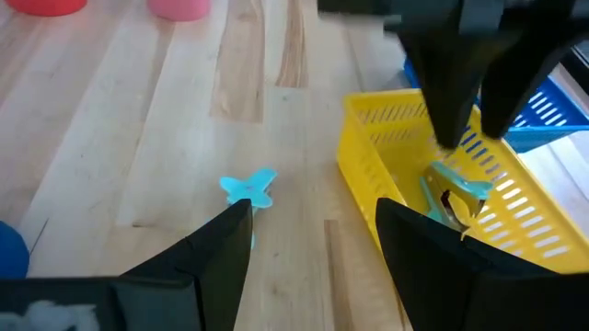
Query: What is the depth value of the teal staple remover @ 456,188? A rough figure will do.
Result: It's about 21 cm away.
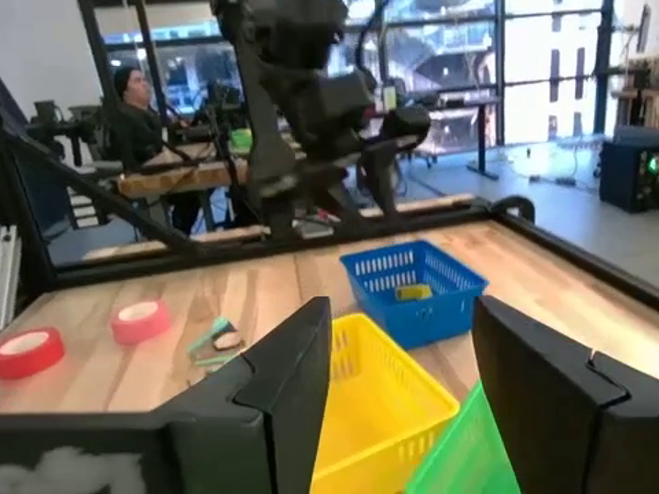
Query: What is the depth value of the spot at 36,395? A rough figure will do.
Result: It's about 45 cm away.
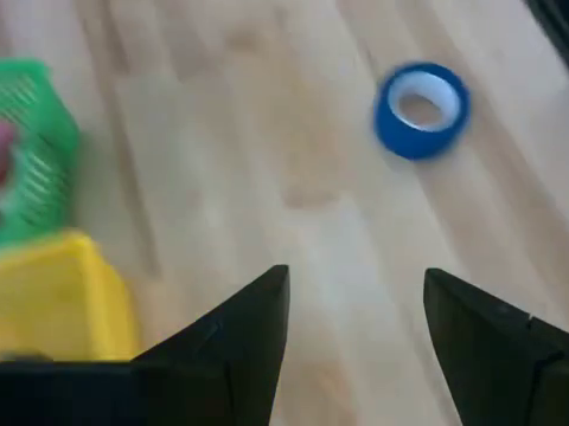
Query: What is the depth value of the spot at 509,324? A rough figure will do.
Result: It's about 7 cm away.
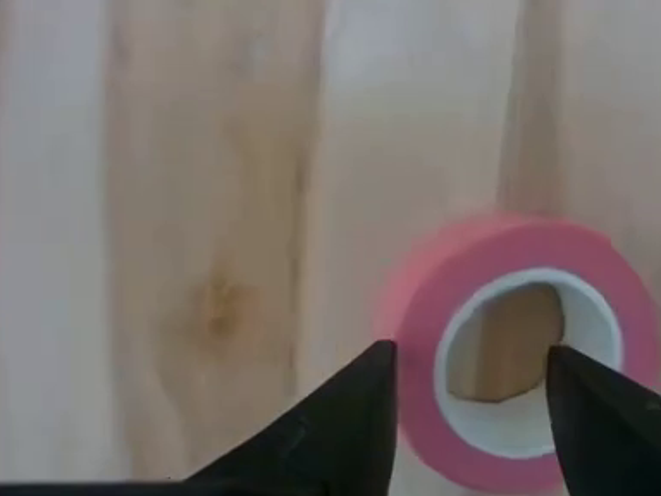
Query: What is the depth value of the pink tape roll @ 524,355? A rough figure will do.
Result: It's about 14 cm away.
